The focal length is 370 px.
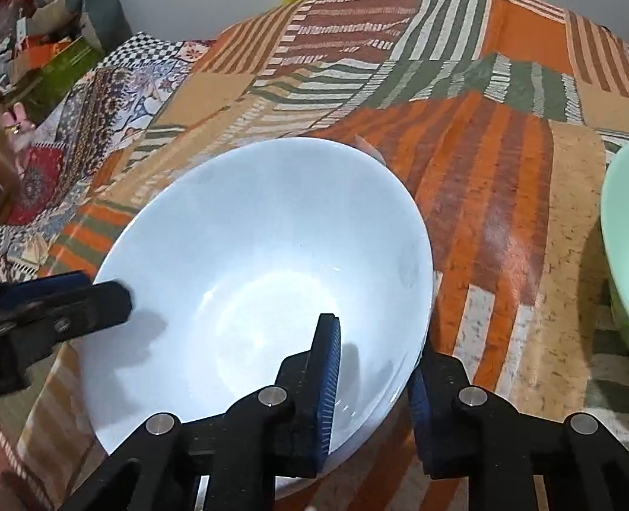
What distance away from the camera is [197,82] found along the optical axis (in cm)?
49.6

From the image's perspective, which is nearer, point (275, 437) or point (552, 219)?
point (275, 437)

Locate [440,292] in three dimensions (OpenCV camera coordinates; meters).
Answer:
(0.048, 0.014, 0.135)

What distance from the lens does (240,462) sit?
0.195ft

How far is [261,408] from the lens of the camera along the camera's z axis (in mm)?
75

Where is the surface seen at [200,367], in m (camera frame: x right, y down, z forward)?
(-0.054, 0.051, 0.160)

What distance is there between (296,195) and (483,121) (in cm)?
13.2

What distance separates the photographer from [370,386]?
12.0cm

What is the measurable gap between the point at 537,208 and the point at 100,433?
8.50 inches

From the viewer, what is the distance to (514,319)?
13.0 centimetres

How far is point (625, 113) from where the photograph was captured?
0.228 metres

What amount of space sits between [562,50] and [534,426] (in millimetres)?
459

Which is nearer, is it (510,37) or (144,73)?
(510,37)

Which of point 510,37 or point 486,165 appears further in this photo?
point 510,37

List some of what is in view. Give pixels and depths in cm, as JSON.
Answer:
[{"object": "patchwork cloth", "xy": [496, 213], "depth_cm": 15.0}]

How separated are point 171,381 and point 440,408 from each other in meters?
0.125

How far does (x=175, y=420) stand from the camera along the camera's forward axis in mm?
72

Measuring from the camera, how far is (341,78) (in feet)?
1.203
